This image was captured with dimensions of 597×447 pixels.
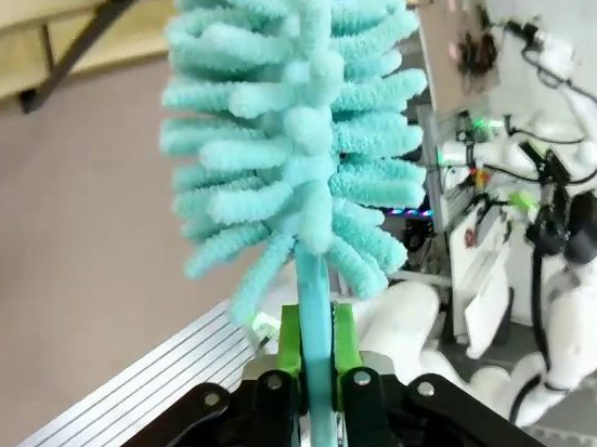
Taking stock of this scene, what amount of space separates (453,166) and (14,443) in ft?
5.822

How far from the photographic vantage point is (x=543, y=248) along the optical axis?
0.423 m

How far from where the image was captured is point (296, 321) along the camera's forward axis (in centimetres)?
13.4

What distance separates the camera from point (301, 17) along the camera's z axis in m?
0.088

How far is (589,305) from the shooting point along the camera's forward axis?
45.9 centimetres

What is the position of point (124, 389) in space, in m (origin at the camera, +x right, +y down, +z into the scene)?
(-0.275, 0.255, 0.536)

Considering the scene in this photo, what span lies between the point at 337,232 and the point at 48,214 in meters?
0.482

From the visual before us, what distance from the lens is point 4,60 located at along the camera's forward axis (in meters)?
0.266

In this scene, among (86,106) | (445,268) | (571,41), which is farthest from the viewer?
(571,41)

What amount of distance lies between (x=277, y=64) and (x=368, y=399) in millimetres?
91

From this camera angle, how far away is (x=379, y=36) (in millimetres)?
100

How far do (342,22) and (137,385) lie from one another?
0.615 m

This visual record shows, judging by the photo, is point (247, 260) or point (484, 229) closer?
point (247, 260)

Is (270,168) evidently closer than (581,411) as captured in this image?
Yes

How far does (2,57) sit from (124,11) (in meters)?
0.189

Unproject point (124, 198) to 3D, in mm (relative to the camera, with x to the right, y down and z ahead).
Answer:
(-253, -37, 533)

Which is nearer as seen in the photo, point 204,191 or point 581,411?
point 204,191

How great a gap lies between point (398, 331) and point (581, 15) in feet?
9.889

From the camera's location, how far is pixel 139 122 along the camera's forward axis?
0.539m

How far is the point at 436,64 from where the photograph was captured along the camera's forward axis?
149.3 centimetres

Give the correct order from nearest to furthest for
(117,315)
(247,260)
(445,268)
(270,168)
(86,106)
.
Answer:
1. (270,168)
2. (86,106)
3. (117,315)
4. (247,260)
5. (445,268)

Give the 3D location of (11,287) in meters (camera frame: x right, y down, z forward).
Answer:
(-0.376, 0.079, 0.413)

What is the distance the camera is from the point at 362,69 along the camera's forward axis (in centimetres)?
10.4
